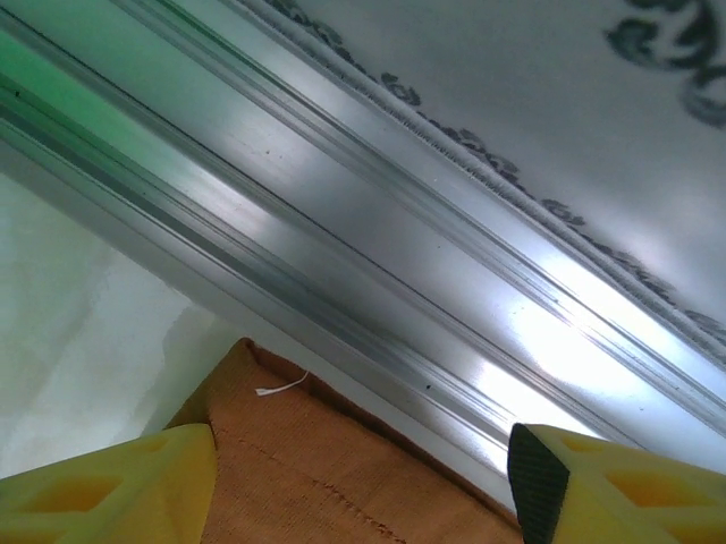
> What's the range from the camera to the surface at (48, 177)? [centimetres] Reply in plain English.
The z-distance from the camera to the surface at (48, 177) is 9.2 centimetres.
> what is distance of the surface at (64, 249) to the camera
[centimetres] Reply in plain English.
The distance between the lens and the surface at (64, 249) is 9.3 centimetres.
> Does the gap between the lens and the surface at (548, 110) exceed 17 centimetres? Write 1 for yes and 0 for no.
0
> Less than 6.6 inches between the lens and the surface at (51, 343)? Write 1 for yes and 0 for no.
1
